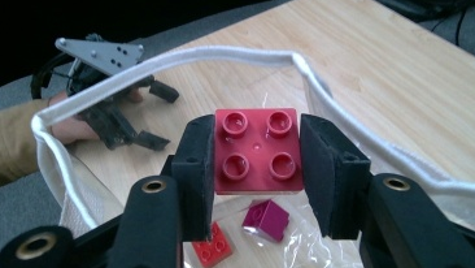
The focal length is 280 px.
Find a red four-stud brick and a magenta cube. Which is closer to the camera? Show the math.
Red four-stud brick: pixel (258, 151), depth ~ 10.8 cm
Magenta cube: pixel (269, 220), depth ~ 27.6 cm
Comparison: 10.8 < 27.6
Closer: red four-stud brick
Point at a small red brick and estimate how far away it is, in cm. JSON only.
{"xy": [216, 247], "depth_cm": 27.1}
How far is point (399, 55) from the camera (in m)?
0.431
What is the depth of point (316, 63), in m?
0.440
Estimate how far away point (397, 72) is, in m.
0.410
